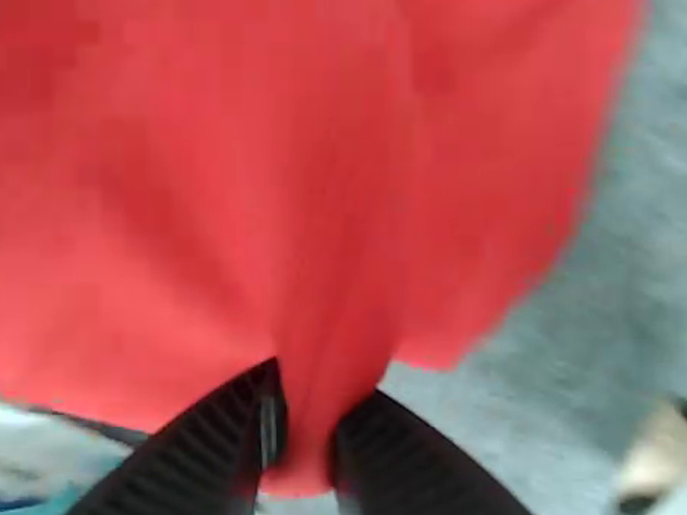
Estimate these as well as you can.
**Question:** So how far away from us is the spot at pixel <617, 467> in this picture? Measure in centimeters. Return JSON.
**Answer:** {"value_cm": 23.6}

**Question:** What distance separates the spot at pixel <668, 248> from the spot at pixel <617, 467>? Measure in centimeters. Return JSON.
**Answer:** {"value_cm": 8.2}

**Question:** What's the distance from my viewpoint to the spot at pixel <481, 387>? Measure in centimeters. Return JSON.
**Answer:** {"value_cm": 22.0}

